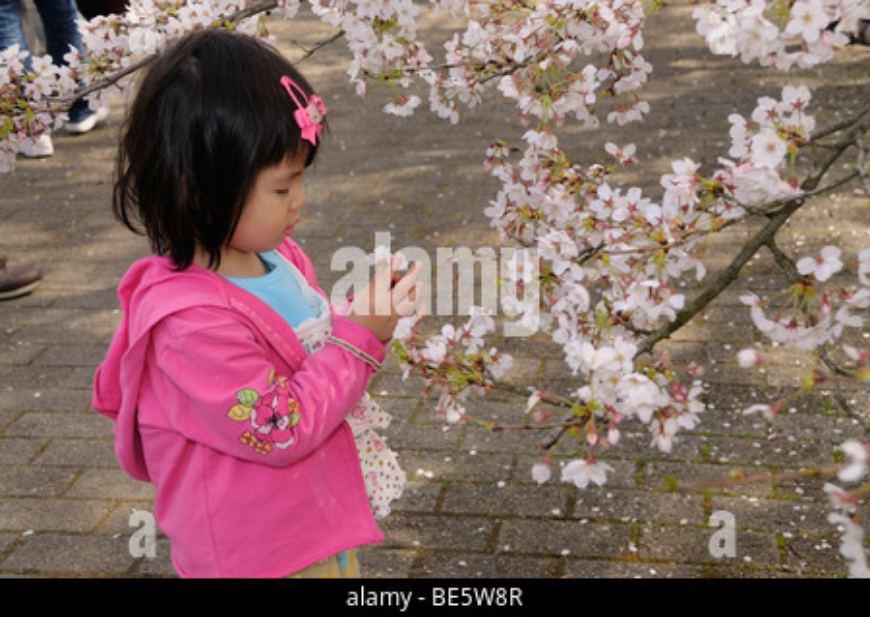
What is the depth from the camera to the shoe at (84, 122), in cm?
788.1
